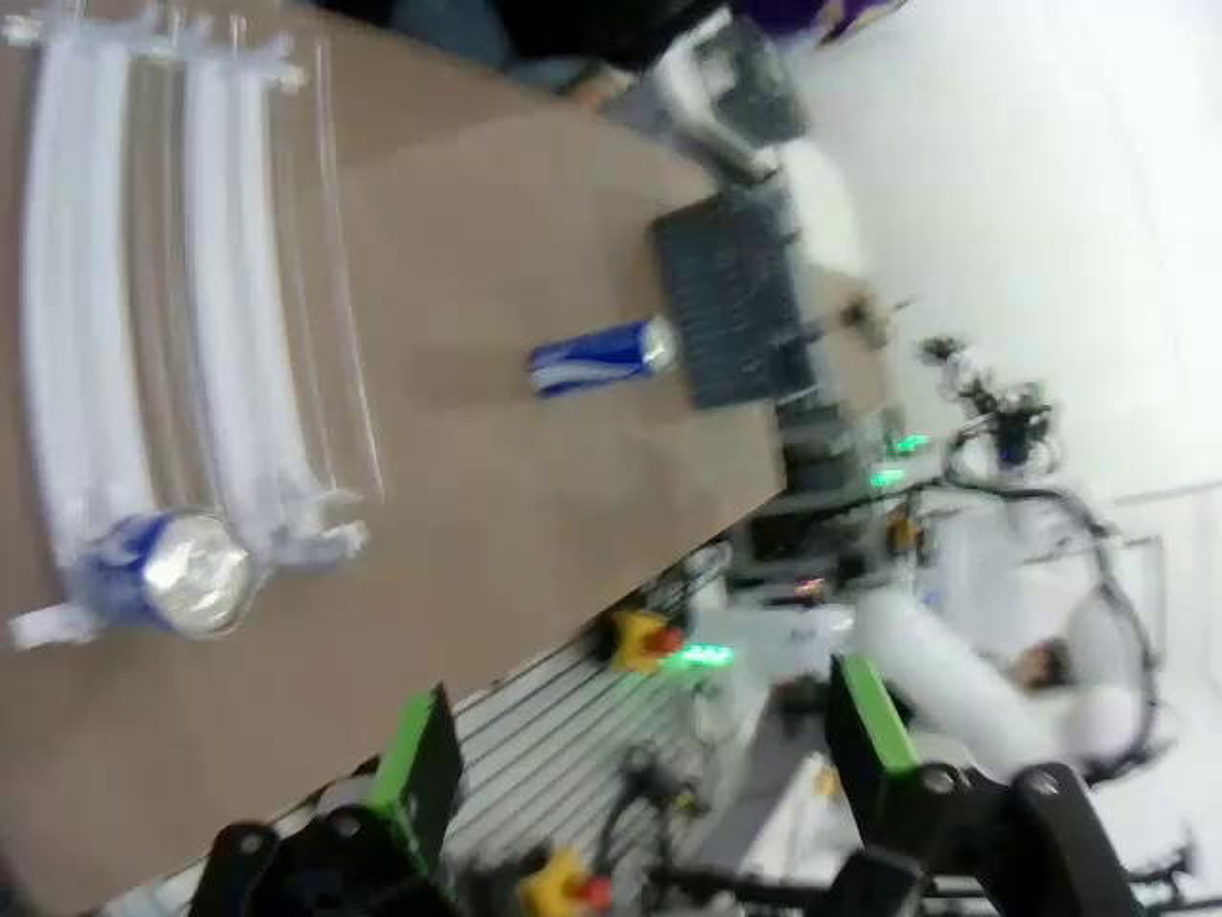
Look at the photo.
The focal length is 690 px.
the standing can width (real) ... 4.7 cm
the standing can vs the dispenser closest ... the dispenser
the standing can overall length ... 14.6 cm
